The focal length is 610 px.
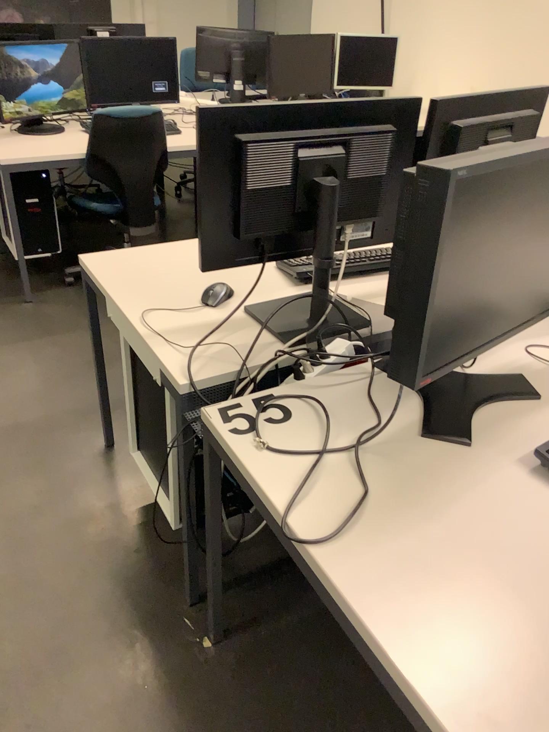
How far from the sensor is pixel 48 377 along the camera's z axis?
2.59 meters

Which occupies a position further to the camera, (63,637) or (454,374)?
(63,637)

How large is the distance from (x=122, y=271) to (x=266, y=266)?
0.43 metres

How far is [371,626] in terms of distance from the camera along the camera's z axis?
80cm

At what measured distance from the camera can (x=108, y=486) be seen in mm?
2041

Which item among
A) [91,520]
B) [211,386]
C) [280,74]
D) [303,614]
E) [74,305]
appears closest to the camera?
[211,386]

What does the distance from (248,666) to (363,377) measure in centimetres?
79

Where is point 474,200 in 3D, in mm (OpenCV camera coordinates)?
(317, -249, 958)

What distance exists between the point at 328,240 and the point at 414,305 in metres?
0.50

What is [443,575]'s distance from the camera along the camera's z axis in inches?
34.7

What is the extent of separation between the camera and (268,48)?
3.88m

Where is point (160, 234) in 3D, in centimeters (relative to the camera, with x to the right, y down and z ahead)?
(-61, -67, 329)

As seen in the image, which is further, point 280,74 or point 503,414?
point 280,74

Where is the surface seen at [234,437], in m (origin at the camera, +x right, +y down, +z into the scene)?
(-0.07, 0.15, 1.13)

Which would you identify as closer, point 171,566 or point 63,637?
point 63,637

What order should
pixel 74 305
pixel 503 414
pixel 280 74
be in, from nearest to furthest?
1. pixel 503 414
2. pixel 74 305
3. pixel 280 74

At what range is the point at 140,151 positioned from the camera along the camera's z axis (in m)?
2.98

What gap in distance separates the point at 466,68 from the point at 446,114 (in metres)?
3.01

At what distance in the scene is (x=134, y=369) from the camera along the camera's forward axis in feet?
5.60

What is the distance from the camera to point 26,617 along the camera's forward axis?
1607 millimetres

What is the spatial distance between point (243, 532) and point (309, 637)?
1.06ft

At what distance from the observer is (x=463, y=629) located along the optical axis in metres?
0.81

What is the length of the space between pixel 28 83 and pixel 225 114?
2.47 metres
